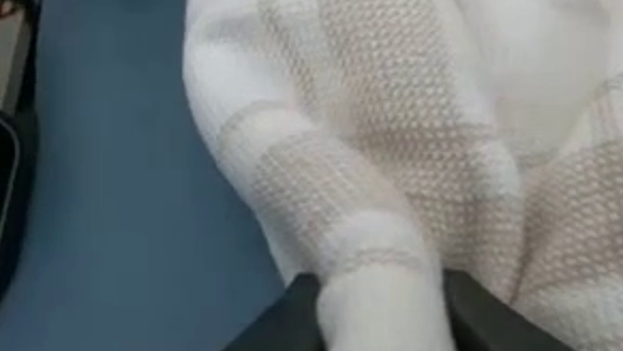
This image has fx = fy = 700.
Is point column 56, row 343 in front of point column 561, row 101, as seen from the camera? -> No
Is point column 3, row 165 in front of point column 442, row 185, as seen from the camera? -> No
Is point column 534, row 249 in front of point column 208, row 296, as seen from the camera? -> Yes
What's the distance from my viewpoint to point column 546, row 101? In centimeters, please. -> 12.0 centimetres
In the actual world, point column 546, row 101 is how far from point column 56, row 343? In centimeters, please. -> 11.0 centimetres
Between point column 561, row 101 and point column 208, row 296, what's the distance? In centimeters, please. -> 7.6 centimetres
